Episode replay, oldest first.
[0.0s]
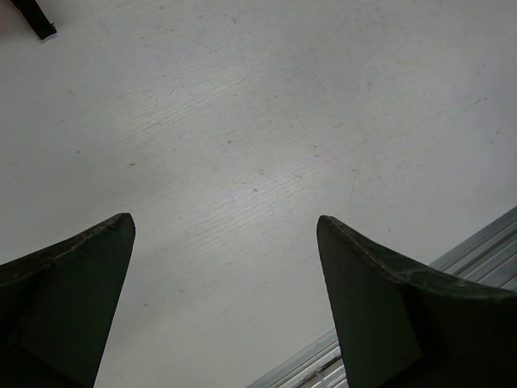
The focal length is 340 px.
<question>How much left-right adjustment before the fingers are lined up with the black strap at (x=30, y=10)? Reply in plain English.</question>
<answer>160 millimeters to the left to line up with the black strap at (x=30, y=10).</answer>
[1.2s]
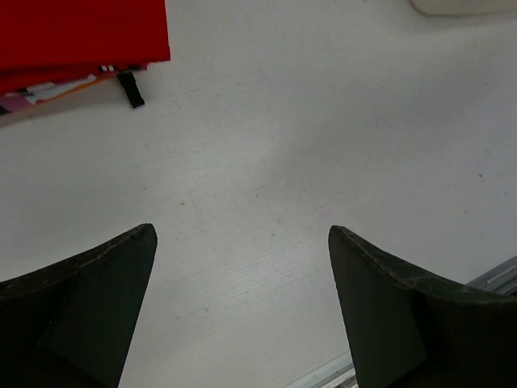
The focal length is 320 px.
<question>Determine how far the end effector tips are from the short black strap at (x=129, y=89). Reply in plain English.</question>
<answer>The short black strap at (x=129, y=89) is 290 millimeters away.</answer>
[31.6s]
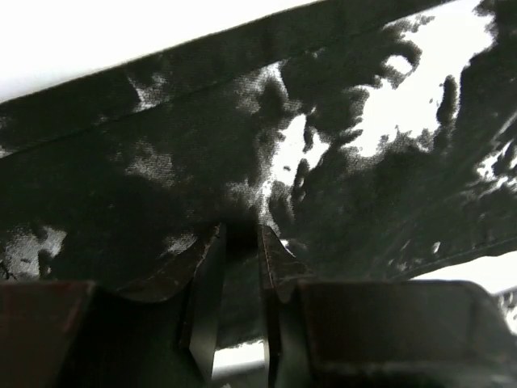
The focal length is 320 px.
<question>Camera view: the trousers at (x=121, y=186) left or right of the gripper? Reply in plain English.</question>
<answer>I'd say left.</answer>
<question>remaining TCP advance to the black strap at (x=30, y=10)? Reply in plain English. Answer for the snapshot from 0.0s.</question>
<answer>Approximately 193 millimeters.</answer>
